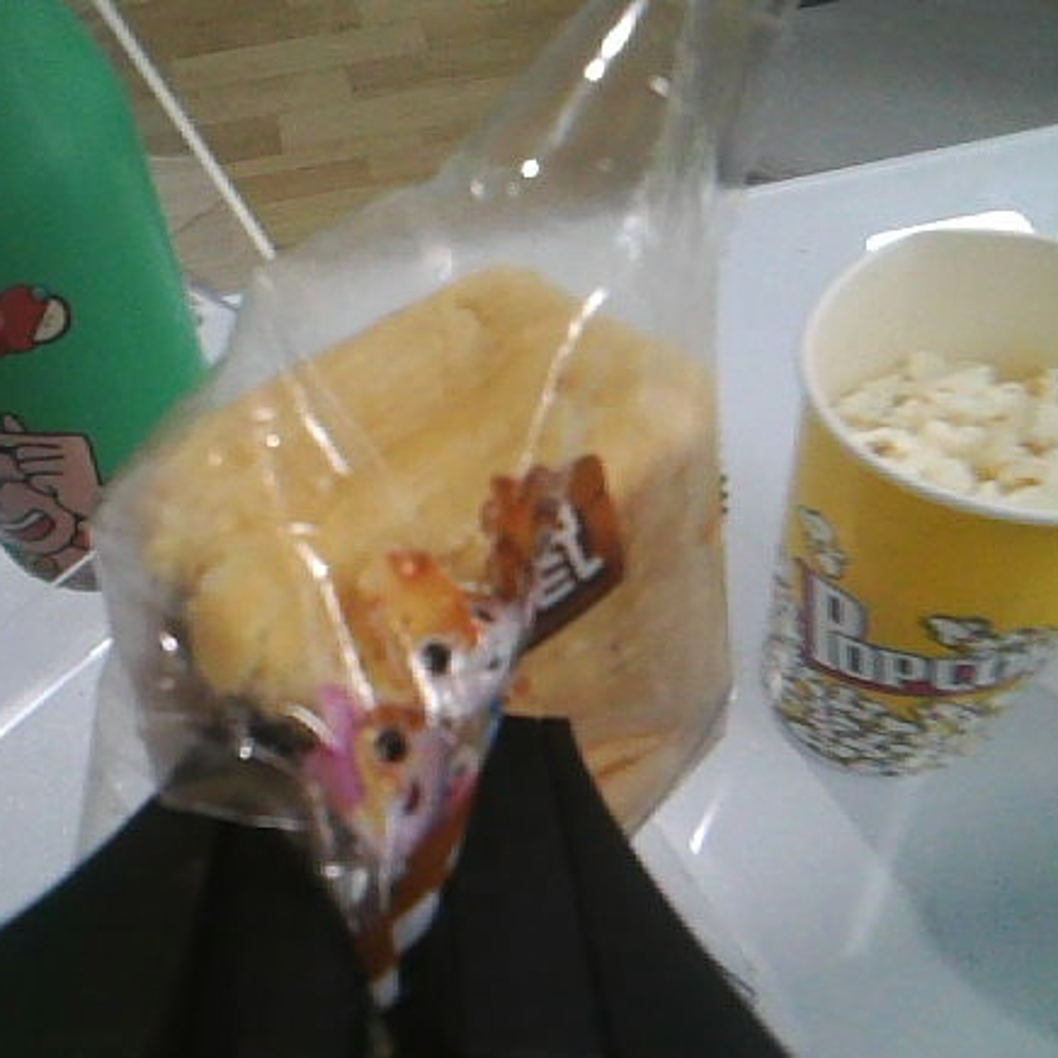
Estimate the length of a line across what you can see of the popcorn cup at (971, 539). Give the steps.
True size ~ 19.3 cm
Endpoints: (943, 762), (1010, 233)
Size in the image = sqrt((1010 - 943)**2 + (762 - 233)**2) = 533 px
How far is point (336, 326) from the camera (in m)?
0.134
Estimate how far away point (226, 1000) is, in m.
0.078
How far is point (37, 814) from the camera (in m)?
0.487
